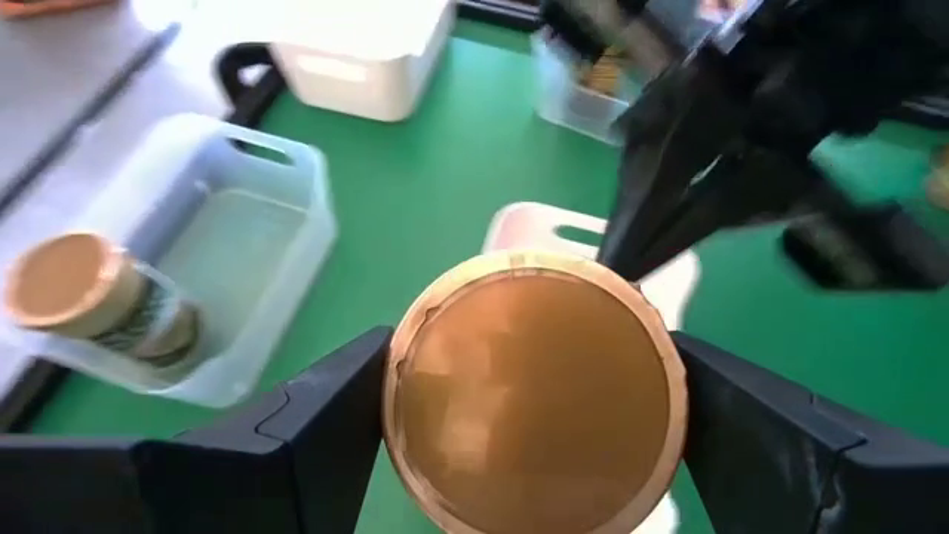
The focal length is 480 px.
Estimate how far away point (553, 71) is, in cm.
43.8
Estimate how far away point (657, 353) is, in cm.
8.6
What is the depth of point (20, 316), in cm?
24.8
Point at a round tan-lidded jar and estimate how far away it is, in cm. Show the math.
Position in the image: (536, 393)
Edges: (384, 392), (685, 392)
Size in pixels = 685 - 384 = 301 px
Physical size ≈ 5.5 cm
Depth = focal length · physical size / size in pixels = 480 · 5.5 / 301 = 8.8 cm
